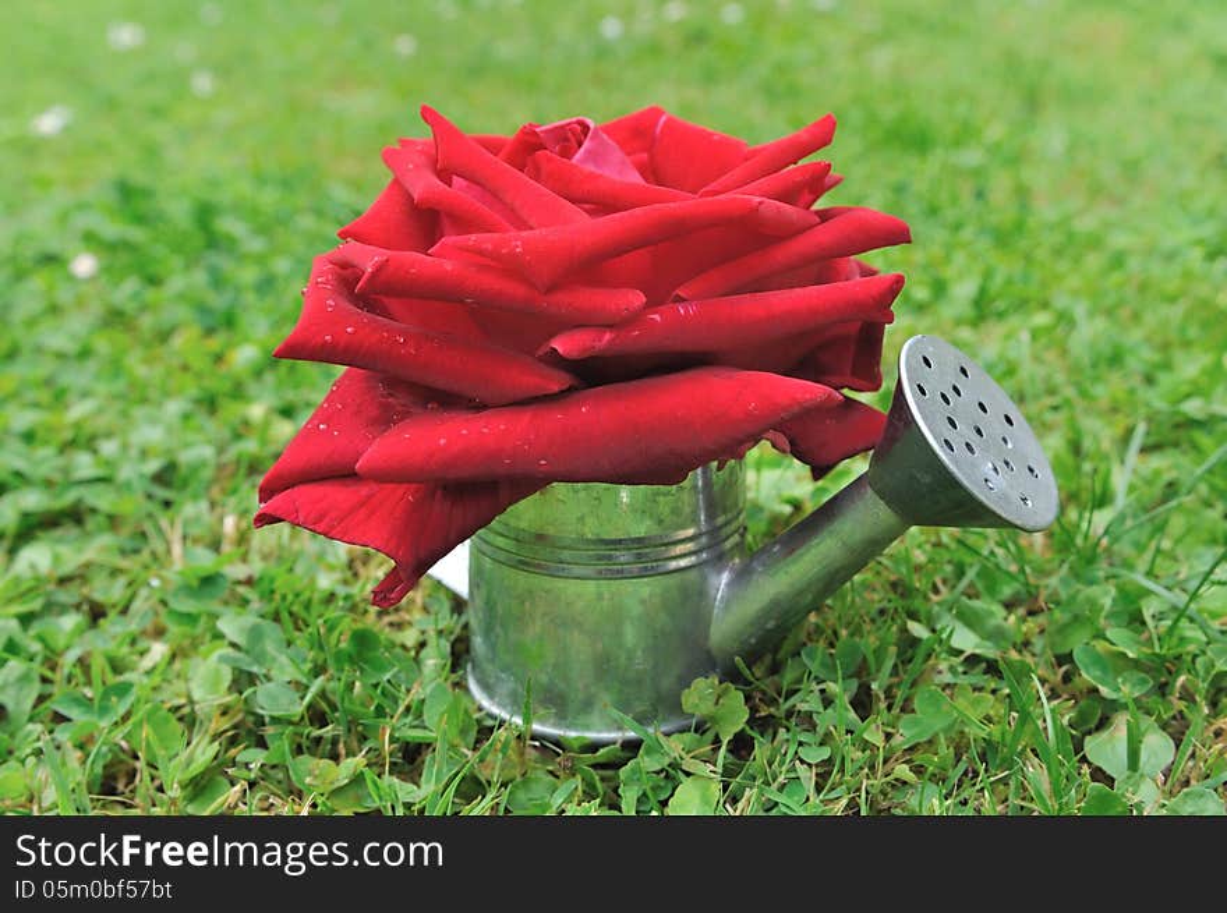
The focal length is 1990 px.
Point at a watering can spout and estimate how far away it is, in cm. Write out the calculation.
Position in the image: (898, 492)
Opposite edges: (709, 643), (1012, 403)
Size in the image = sqrt((1012 - 709)^2 + (643 - 403)^2) = 387 px
Actual size: about 6.3 cm
Distance from the camera = focal length * actual size / size in the image = 1990 * 6.3 / 387 = 32.4 cm
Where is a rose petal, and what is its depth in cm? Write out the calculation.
Position in the image: (596, 431)
Opposite edges: (357, 469), (834, 397)
Size in the image = sqrt((834 - 357)^2 + (469 - 397)^2) = 482 px
Actual size: about 7.2 cm
Distance from the camera = focal length * actual size / size in the image = 1990 * 7.2 / 482 = 29.7 cm
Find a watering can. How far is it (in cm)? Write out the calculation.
Position in the image: (690, 570)
Opposite edges: (469, 671), (1029, 428)
Size in the image = sqrt((1029 - 469)^2 + (671 - 428)^2) = 610 px
Actual size: about 10.3 cm
Distance from the camera = focal length * actual size / size in the image = 1990 * 10.3 / 610 = 33.6 cm
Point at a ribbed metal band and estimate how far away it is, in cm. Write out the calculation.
Position in the image: (607, 549)
Opposite edges: (478, 552), (743, 533)
Size in the image = sqrt((743 - 478)^2 + (552 - 533)^2) = 266 px
Actual size: about 4.5 cm
Distance from the camera = focal length * actual size / size in the image = 1990 * 4.5 / 266 = 33.7 cm
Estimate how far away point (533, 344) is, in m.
0.313
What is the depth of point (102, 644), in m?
0.392
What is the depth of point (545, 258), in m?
0.296
